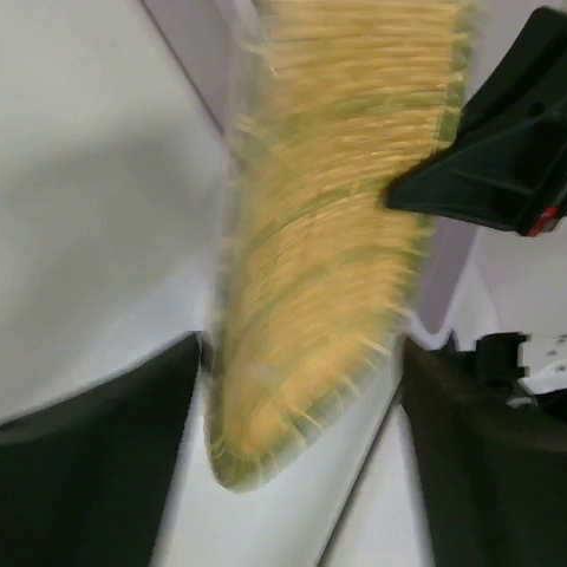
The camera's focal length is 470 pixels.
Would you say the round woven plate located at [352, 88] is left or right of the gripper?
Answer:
right
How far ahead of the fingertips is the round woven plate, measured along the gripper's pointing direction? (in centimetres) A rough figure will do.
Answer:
9 centimeters
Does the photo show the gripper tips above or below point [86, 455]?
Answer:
above
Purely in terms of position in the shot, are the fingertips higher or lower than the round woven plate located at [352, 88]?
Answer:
lower
